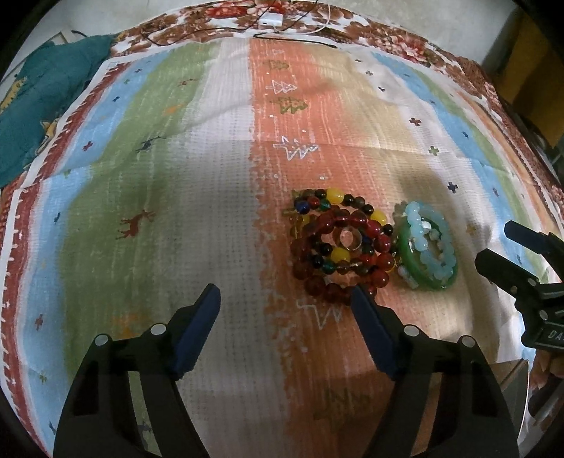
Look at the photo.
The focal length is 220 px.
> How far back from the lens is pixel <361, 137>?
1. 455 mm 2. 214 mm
2
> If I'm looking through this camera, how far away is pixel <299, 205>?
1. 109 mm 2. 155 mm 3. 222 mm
2
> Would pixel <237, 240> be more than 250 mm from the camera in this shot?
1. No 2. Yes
1
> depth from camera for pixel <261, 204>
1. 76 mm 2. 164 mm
2
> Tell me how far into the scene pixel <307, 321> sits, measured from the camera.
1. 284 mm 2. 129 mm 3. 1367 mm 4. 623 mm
2
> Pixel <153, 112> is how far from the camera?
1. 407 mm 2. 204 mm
2
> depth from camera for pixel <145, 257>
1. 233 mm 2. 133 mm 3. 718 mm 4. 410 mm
2
